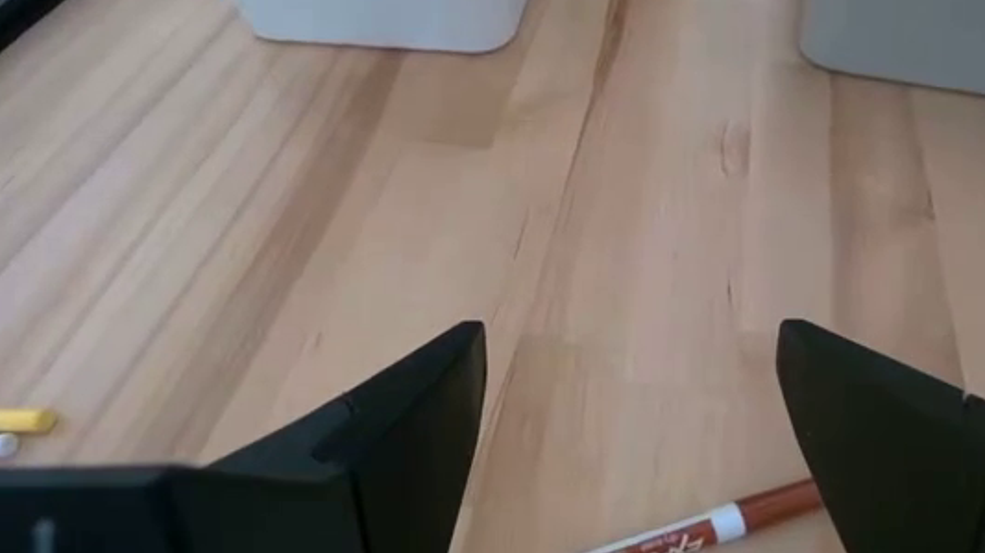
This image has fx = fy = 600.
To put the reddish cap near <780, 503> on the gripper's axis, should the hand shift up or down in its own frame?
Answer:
down
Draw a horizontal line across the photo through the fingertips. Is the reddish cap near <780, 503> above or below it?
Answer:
below
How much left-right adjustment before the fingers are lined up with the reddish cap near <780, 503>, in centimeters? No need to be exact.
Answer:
right: 6
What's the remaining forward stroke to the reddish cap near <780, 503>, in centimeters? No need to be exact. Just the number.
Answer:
7
